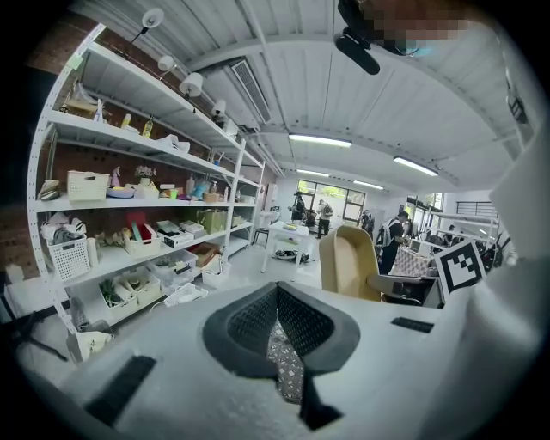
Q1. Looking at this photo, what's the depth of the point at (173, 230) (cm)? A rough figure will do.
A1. 107 cm, roughly.

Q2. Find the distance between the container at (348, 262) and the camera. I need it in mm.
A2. I'd estimate 238 mm.

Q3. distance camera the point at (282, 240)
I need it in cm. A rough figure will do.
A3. The point at (282, 240) sits about 204 cm away.

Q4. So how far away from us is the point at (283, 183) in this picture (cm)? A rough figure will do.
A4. Roughly 591 cm.

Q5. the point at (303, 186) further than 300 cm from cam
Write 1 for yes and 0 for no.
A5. 1

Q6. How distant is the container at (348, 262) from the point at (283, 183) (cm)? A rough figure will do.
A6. Approximately 595 cm.

